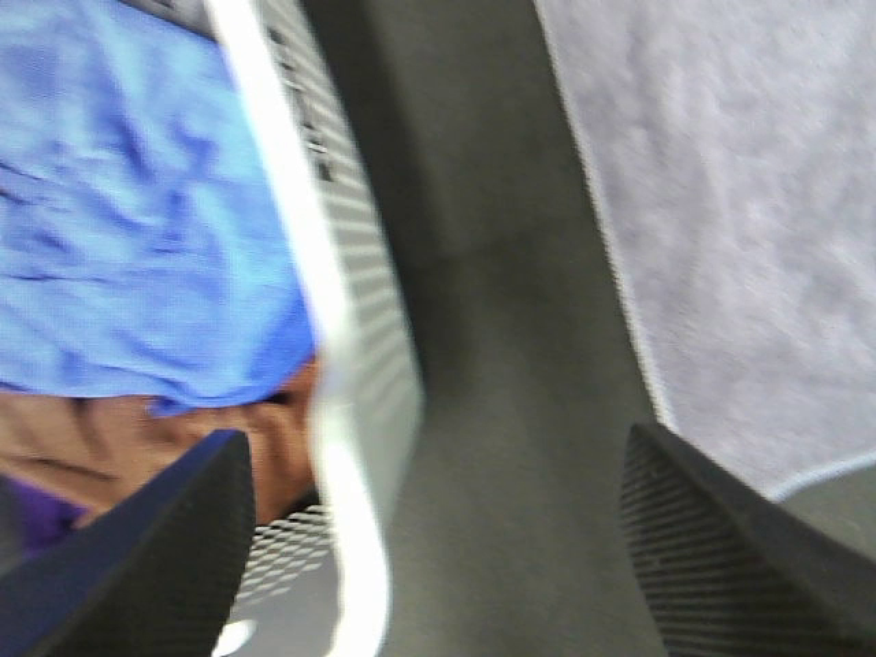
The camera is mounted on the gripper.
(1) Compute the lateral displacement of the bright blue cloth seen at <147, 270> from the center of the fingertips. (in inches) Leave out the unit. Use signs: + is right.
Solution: -5.0
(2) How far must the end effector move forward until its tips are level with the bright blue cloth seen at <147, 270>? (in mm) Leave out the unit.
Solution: 191
